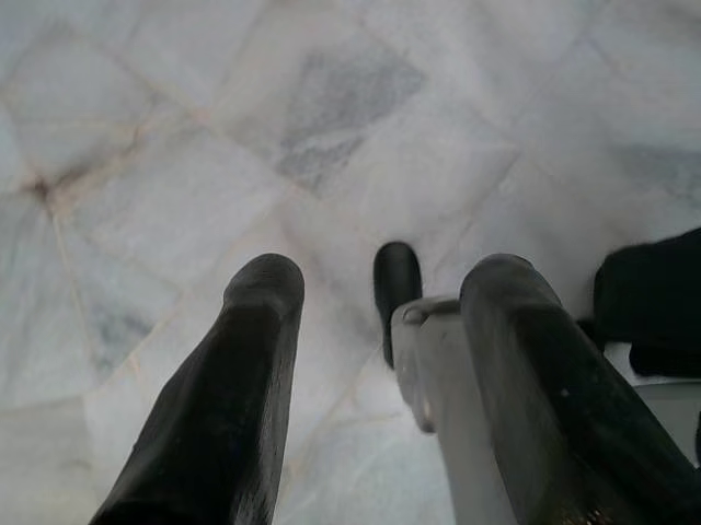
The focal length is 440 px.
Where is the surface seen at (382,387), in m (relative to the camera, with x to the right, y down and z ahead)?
(0.046, 0.176, 0.628)

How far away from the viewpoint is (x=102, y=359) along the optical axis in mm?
628

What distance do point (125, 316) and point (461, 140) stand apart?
1.794 feet

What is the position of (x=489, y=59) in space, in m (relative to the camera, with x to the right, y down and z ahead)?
(0.200, -0.297, 0.630)

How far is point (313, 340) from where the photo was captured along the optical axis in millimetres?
625

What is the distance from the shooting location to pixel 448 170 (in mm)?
633

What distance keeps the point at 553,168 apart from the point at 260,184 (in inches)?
16.81

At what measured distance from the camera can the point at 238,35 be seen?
620 millimetres

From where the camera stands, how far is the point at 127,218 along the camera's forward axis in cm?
62.6

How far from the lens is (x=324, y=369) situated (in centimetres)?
62.5

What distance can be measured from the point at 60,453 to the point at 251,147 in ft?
1.695

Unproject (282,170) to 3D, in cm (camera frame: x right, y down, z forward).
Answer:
(-9.7, -13.5, 62.3)

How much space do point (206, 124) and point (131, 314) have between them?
293mm

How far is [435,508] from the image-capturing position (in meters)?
0.635

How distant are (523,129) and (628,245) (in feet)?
0.762

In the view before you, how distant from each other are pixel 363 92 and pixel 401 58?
7.3 cm

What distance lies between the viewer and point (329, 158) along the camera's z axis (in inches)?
24.56

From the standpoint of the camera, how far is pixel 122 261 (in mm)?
626
